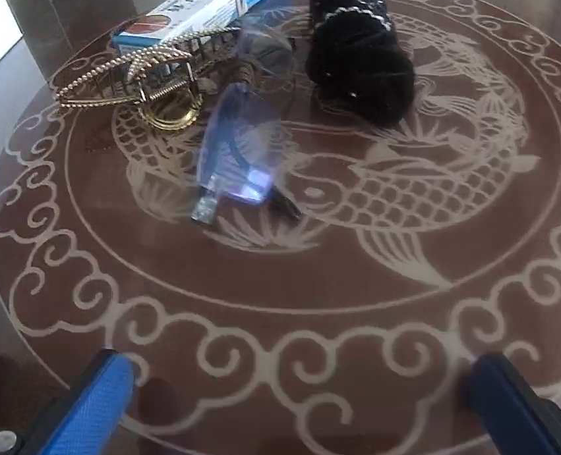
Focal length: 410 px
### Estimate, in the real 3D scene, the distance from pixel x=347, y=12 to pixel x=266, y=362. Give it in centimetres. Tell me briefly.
14.1 cm

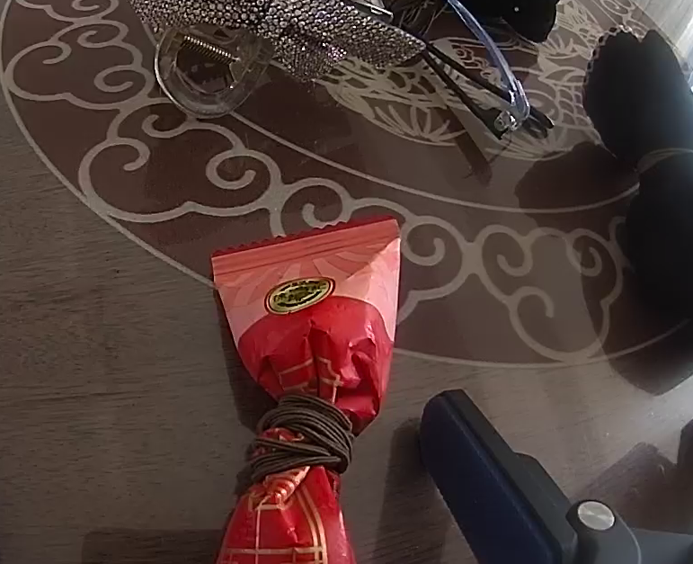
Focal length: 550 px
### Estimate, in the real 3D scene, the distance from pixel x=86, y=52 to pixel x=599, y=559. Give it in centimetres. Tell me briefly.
19.8 cm

